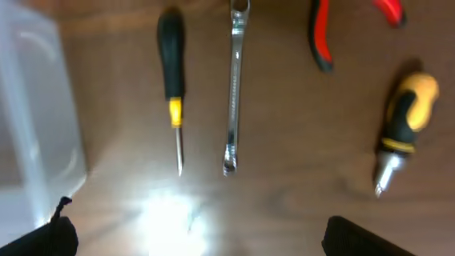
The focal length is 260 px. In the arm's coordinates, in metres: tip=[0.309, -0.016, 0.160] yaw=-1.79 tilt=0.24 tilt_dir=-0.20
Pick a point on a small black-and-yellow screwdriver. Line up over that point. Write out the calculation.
Small black-and-yellow screwdriver: at (171, 72)
Where the gripper would land: (199, 145)
Gap right in the picture ≈ -0.025 m
Gap up in the picture ≈ 0.071 m
Picture right, in the arm's axes = (cos(yaw), sin(yaw)) = (cos(-1.79), sin(-1.79)) = (-0.217, -0.976)
Picture up, in the arm's axes = (-sin(yaw), cos(yaw)) = (0.976, -0.217)
Move = gap right × picture right + gap up × picture up = -0.025 × (-0.217, -0.976) + 0.071 × (0.976, -0.217) = (0.075, 0.009) m
Target = tip + move = (0.309, -0.016) + (0.075, 0.009) = (0.384, -0.007) m
Length of the move = √(0.075² + 0.009²) = 0.076 m
Lined up before the move (within 0.02 m)? 0.076 ≥ 0.02, so no
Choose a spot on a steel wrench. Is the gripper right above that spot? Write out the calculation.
Steel wrench: at (235, 89)
Where the gripper would land: (199, 145)
Gap right in the picture ≈ 0.035 m
Gap up in the picture ≈ 0.057 m
Picture right, in the arm's axes = (cos(yaw), sin(yaw)) = (cos(-1.79), sin(-1.79)) = (-0.217, -0.976)
Picture up, in the arm's axes = (-sin(yaw), cos(yaw)) = (0.976, -0.217)
Move = gap right × picture right + gap up × picture up = 0.035 × (-0.217, -0.976) + 0.057 × (0.976, -0.217) = (0.048, -0.047) m
Target = tip + move = (0.309, -0.016) + (0.048, -0.047) = (0.357, -0.063) m
Length of the move = √(0.048² + (-0.047)²) = 0.067 m
Lined up (within 0.02 m)? 0.067 ≥ 0.02, so no
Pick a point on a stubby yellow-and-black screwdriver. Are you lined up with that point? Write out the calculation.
Stubby yellow-and-black screwdriver: at (400, 128)
Where the gripper would land: (199, 145)
Gap right in the picture ≈ 0.184 m
Gap up in the picture ≈ 0.022 m
Picture right, in the arm's axes = (cos(yaw), sin(yaw)) = (cos(-1.79), sin(-1.79)) = (-0.217, -0.976)
Picture up, in the arm's axes = (-sin(yaw), cos(yaw)) = (0.976, -0.217)
Move = gap right × picture right + gap up × picture up = 0.184 × (-0.217, -0.976) + 0.022 × (0.976, -0.217) = (-0.018, -0.184) m
Target = tip + move = (0.309, -0.016) + (-0.018, -0.184) = (0.291, -0.200) m
Length of the move = √((-0.018)² + (-0.184)²) = 0.185 m
Lined up (within 0.02 m)? 0.185 ≥ 0.02, so no
